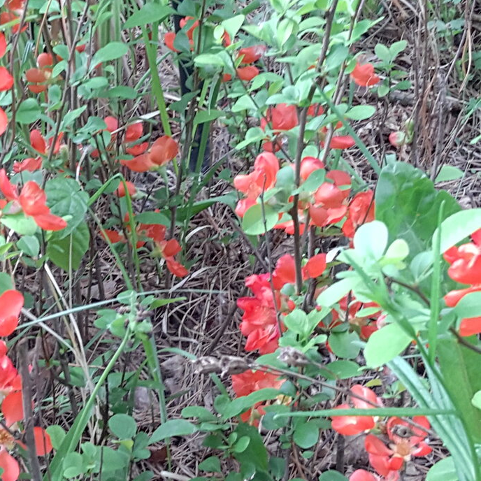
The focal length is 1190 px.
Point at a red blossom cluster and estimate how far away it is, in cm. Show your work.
Location: (268, 323)
Edges: (243, 420), (287, 254)
Size in the image = √((287 - 243)² + (420 - 254)²) = 172 px
True size ≈ 13.1 cm
Depth = focal length × true size / size in the image = 1190 × 13.1 / 172 = 90.6 cm
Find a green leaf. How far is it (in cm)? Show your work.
Location: (412, 205)
Edges: (382, 170), (447, 247)
Size in the image = √((447 - 382)² + (247 - 170)²) = 101 px
True size ≈ 6.6 cm
Depth = focal length × true size / size in the image = 1190 × 6.6 / 101 = 77.8 cm
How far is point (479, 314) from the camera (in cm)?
64.6
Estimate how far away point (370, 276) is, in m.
0.645
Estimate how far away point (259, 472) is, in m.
0.915
